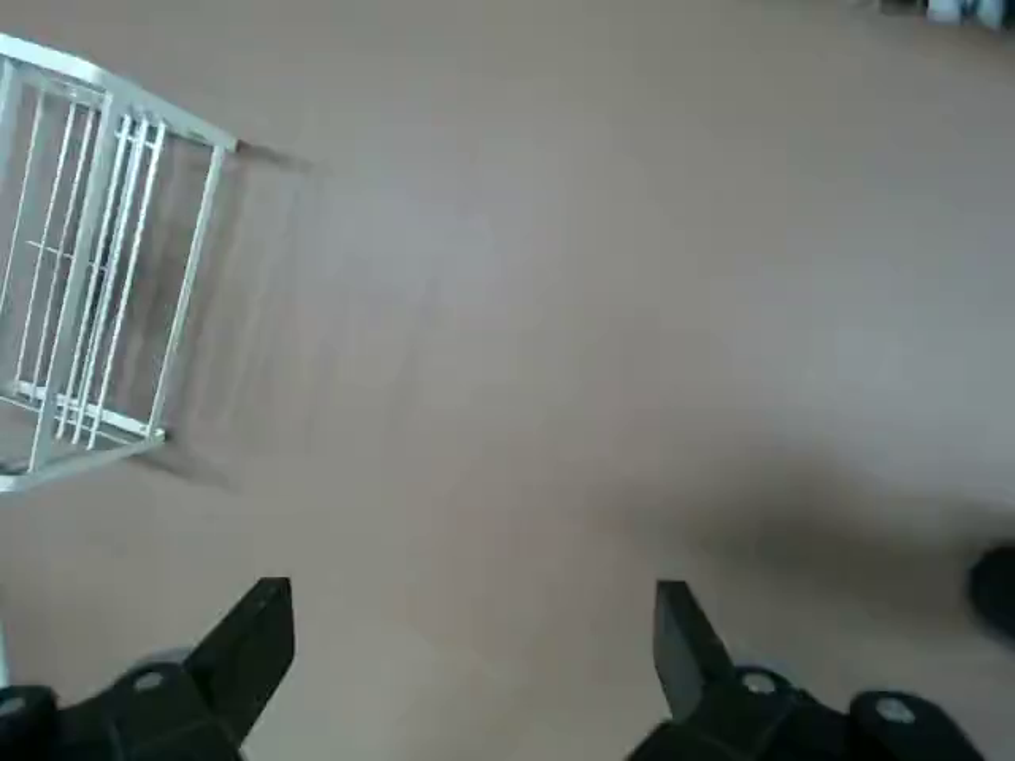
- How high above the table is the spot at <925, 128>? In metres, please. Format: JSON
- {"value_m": 0.000}
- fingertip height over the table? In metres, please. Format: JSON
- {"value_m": 0.428}
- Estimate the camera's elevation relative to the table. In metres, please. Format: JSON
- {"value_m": 0.576}
